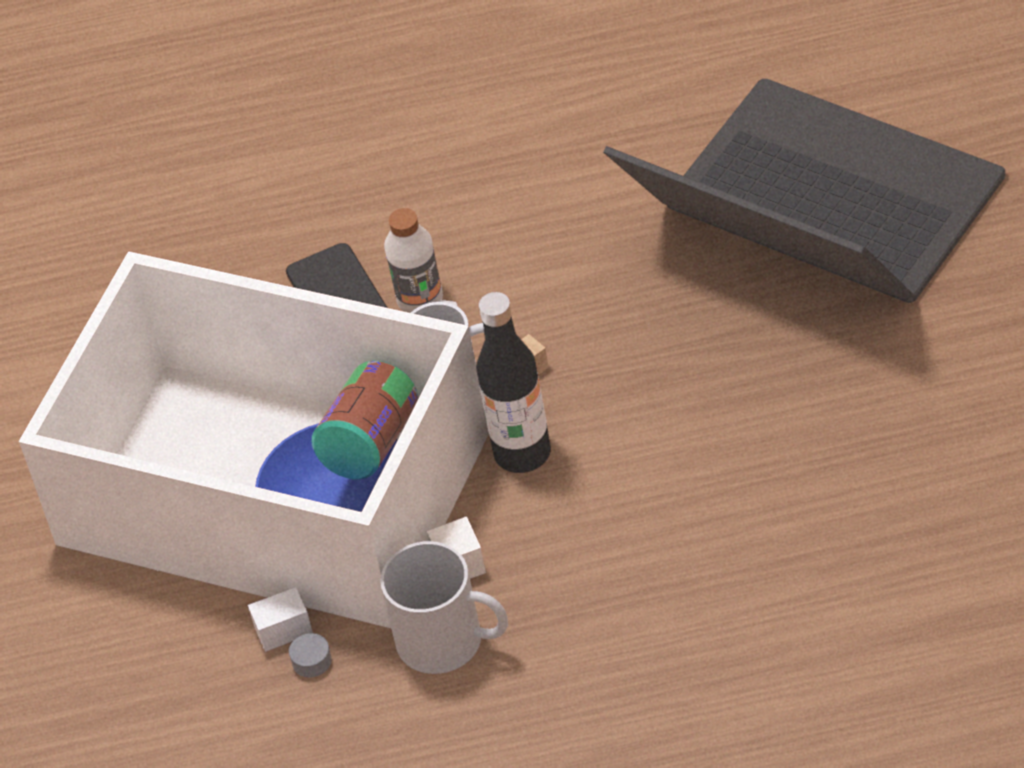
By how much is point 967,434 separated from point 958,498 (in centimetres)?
8.2

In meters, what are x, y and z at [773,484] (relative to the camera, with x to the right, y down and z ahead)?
(0.264, 0.101, 3.769)

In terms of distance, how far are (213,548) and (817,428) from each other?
627mm

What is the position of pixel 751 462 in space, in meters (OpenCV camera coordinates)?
(0.243, 0.080, 3.791)

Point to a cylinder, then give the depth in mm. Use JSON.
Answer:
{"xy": [310, 655], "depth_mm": 3678}

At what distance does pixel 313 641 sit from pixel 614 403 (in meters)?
0.420

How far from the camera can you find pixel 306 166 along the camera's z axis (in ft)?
13.559

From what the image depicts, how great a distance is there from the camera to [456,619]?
142.45 inches

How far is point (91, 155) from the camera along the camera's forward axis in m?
4.184

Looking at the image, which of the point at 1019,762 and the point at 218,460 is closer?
the point at 1019,762

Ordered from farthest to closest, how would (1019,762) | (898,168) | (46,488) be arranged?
(898,168) → (46,488) → (1019,762)

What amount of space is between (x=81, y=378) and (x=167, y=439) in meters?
0.157

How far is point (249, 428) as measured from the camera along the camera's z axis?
3897 millimetres

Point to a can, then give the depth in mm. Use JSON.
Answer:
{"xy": [365, 420], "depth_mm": 3723}

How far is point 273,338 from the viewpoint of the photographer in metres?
3.850

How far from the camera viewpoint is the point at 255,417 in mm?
3905

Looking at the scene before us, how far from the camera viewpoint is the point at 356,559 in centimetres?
363.7

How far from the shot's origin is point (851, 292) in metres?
3.919

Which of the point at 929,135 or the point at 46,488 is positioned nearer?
the point at 46,488
